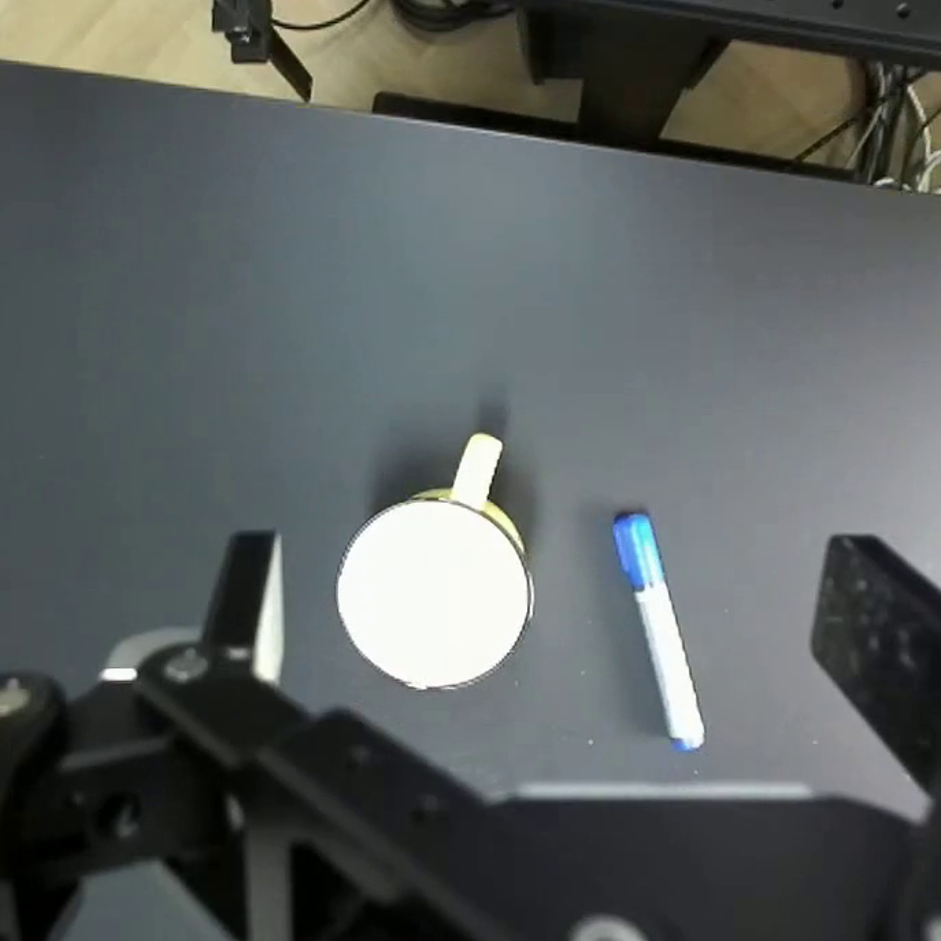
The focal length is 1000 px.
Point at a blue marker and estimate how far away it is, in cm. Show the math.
Position in the image: (632, 528)
Edge pixels: (628, 514), (689, 750)
Size in the image = √((689 - 628)² + (750 - 514)²) = 244 px
Actual size ≈ 13.3 cm
Depth = focal length × actual size / size in the image = 1000 × 13.3 / 244 = 54.5 cm
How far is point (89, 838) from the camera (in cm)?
11.3
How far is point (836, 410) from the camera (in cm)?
53.5
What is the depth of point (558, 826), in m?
0.087
